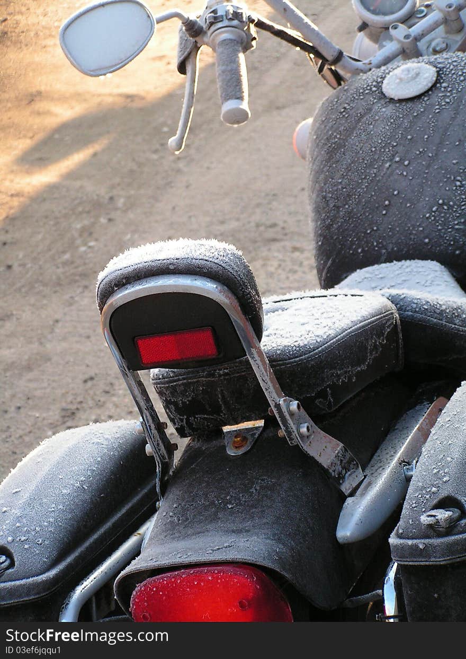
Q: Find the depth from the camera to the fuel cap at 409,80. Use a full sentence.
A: The distance from the camera to the fuel cap at 409,80 is 1.59 meters.
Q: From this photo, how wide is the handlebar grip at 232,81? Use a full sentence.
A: The breadth of the handlebar grip at 232,81 is about 0.03 meters.
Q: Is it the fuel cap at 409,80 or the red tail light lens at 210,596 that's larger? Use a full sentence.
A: In actual size, the bigger of the red tail light lens at 210,596 and the fuel cap at 409,80 is the red tail light lens.
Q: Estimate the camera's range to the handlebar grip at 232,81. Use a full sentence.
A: The range from the camera to the handlebar grip at 232,81 is 1.48 meters.
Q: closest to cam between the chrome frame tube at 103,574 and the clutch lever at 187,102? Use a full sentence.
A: From the camera's viewpoint, the closer of the chrome frame tube at 103,574 and the clutch lever at 187,102 is the chrome frame tube.
